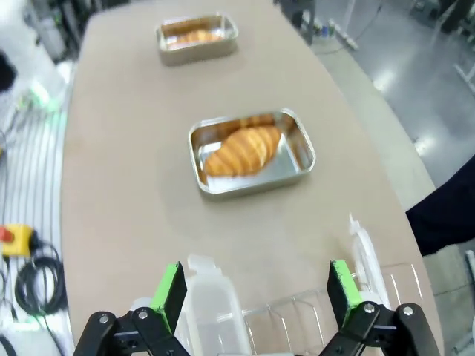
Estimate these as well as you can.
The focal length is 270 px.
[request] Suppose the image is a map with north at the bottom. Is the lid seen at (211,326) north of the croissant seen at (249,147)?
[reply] Yes
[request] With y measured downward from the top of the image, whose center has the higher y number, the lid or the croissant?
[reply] The lid
